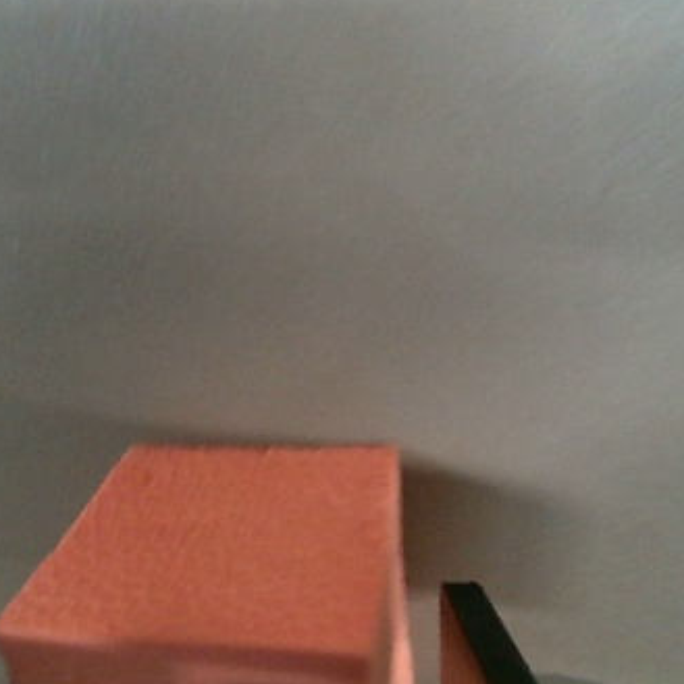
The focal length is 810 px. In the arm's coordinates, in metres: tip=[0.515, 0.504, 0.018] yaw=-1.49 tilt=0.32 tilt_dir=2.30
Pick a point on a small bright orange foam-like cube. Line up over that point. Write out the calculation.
Small bright orange foam-like cube: at (215, 618)
Where the gripper would land: (205, 599)
Error right in the picture ≈ 0.012 m
Error up in the picture ≈ 0.021 m (measured parallel to the ground, though from here the point appears below the landing spot)
Picture right, in the arm's axes = (cos(yaw), sin(yaw)) = (cos(-1.49), sin(-1.49)) = (0.081, -0.997)
Picture up, in the arm's axes = (-sin(yaw), cos(yaw)) = (0.997, 0.081)
Move = error right * picture right + error up * picture up = 0.012 * (0.081, -0.997) + 0.021 * (0.997, 0.081) = (0.022, -0.010) m
Target = tip + move = (0.515, 0.504) + (0.022, -0.010) = (0.537, 0.494) m
Distance to move = sqrt(0.022^2 + (-0.010)^2) = 0.024 m
Lined up to begin with (within 0.02 m)? 0.024 >= 0.02, so no
